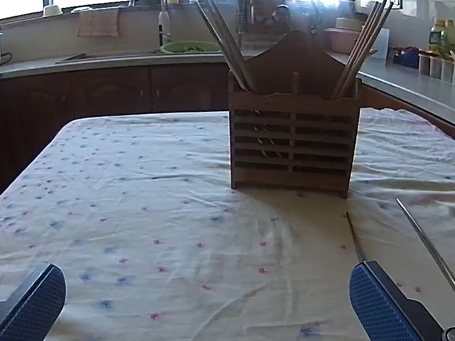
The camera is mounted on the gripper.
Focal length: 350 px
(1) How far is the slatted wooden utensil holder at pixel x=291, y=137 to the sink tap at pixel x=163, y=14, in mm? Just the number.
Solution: 1556
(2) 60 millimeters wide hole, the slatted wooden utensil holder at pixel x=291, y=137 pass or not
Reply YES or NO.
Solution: NO
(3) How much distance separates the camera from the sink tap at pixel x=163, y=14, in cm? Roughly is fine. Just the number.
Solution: 170
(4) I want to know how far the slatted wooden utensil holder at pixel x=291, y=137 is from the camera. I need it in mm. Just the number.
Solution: 372
